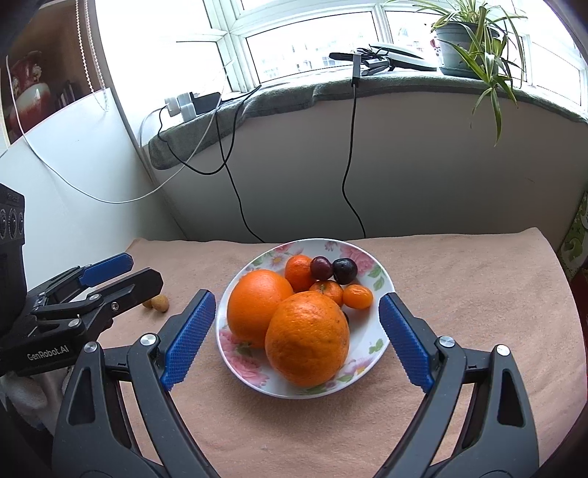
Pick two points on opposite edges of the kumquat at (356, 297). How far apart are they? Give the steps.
True span ≈ 2.3 cm
Opposite edges: (353, 309), (361, 285)
Span in the image = √((361 - 353)² + (309 - 285)²) = 25 px
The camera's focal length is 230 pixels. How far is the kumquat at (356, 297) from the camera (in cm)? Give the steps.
Depth = focal length × true span / span in the image = 230 × 2.3 / 25 = 21.2 cm
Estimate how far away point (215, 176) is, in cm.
44.7
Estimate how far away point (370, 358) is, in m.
0.150
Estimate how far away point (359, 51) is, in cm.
32.4
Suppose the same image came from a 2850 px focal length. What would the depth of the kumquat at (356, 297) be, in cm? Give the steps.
Depth = focal length × true span / span in the image = 2850 × 2.3 / 25 = 262.2 cm
